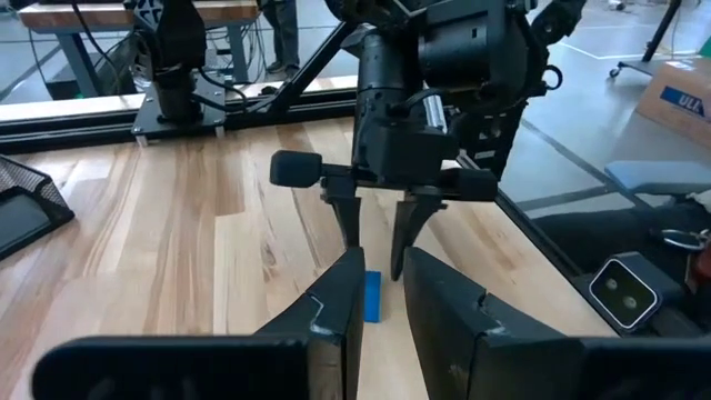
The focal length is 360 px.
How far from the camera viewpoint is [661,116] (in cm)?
255.9

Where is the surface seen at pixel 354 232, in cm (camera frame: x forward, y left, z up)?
(30.6, 0.2, -2.5)

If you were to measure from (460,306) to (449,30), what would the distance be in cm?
24.9

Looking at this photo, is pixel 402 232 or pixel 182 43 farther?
pixel 182 43

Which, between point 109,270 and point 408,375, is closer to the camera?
point 408,375

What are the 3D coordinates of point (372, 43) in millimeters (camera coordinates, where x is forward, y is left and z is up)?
(298, -12, 132)

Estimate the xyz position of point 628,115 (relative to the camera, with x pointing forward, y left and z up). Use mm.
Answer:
(2699, -2052, 666)

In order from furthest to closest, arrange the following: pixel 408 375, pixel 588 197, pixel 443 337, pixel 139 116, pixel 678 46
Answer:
1. pixel 678 46
2. pixel 588 197
3. pixel 139 116
4. pixel 408 375
5. pixel 443 337

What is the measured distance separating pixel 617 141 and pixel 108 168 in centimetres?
282.4

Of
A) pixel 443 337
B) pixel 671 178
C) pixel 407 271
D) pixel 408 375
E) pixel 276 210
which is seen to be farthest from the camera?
pixel 671 178

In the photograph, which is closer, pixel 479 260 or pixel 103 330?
pixel 103 330

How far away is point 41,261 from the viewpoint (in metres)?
0.343

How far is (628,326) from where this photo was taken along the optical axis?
283mm

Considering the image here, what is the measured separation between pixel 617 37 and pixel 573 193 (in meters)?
3.079

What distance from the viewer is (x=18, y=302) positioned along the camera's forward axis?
30.7 cm

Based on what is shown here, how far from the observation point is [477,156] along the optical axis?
27.99 inches

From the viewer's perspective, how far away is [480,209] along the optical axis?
418mm

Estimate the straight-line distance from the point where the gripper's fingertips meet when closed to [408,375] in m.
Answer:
0.193

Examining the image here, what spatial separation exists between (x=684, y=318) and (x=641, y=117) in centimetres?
316.7

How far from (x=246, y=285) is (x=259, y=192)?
139 mm

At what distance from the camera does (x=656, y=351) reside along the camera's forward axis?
35 millimetres

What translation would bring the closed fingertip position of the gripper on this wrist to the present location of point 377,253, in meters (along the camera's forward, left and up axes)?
(0.251, -0.009, -0.032)

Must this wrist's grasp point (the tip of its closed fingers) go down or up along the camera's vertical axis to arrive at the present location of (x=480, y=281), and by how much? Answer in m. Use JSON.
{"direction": "down", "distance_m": 0.054}

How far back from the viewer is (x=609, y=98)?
9.692 feet

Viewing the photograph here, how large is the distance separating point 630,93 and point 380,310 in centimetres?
371.2

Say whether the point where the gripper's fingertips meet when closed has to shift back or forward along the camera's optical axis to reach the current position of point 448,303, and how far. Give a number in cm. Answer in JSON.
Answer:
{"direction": "back", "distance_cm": 4.0}

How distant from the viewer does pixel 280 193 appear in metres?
0.434
